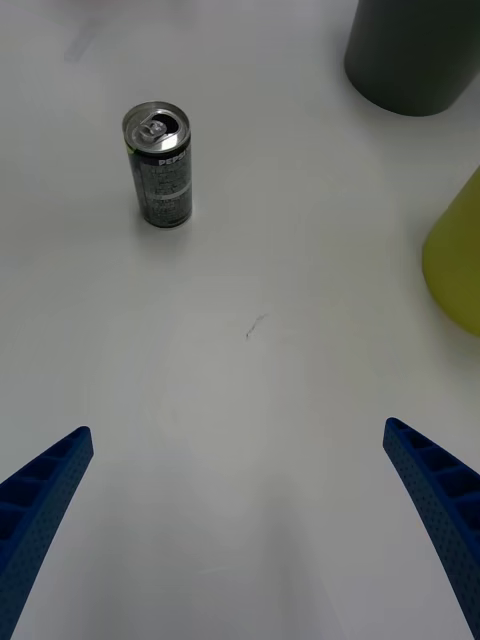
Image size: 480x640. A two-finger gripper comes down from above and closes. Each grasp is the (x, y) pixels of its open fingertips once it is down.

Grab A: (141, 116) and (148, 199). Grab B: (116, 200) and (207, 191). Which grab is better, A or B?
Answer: A

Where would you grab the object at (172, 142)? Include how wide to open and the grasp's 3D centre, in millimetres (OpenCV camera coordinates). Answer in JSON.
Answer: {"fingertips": [[114, 155], [202, 153]], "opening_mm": 73, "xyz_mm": [-64, -140, 326]}

